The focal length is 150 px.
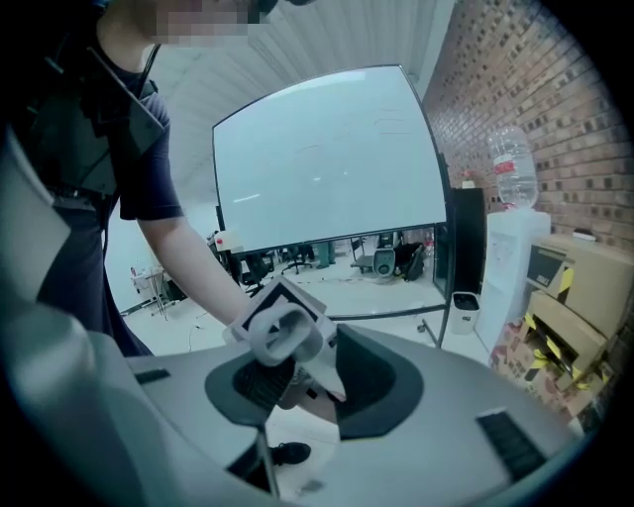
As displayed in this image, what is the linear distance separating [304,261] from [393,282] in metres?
1.929

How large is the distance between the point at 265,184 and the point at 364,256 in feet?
6.706

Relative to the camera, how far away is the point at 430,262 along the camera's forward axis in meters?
1.548

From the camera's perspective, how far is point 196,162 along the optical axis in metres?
2.548

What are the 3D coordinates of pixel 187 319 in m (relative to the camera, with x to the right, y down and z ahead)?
(-1.864, 0.995, 1.649)

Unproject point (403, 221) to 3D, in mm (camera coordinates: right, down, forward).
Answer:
(383, -130, 592)

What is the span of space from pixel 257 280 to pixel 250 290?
318 mm

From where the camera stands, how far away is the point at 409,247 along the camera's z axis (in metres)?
1.971

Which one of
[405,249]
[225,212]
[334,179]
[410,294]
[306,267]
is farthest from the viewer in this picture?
[306,267]

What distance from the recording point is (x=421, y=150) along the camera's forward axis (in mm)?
500

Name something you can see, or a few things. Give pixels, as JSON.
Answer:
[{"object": "white looped stem", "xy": [286, 334]}]

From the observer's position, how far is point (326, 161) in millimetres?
614

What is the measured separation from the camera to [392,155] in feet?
1.773

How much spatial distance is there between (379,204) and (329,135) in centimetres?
39.5

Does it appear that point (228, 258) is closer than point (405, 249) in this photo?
Yes

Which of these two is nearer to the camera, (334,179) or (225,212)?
(334,179)

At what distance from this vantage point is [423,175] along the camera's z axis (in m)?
0.526

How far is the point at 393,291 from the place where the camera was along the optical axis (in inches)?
62.30
